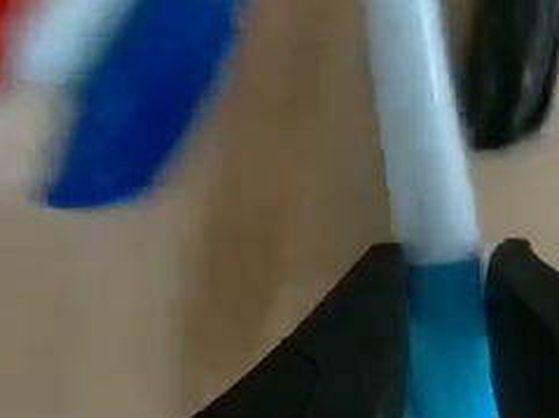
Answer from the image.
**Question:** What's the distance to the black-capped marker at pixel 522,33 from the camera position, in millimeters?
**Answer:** 103 millimeters.

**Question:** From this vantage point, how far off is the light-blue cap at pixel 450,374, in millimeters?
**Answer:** 103 millimeters.

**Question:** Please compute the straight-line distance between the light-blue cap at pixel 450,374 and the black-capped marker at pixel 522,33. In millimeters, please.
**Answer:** 48 millimeters.

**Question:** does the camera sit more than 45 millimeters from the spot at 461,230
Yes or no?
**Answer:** Yes.

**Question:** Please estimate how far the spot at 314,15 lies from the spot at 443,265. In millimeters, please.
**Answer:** 41 millimeters.

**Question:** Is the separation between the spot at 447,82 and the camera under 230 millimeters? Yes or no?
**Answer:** Yes.

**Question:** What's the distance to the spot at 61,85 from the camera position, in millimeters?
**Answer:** 108 millimeters.

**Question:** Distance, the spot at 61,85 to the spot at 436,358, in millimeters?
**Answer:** 63 millimeters.

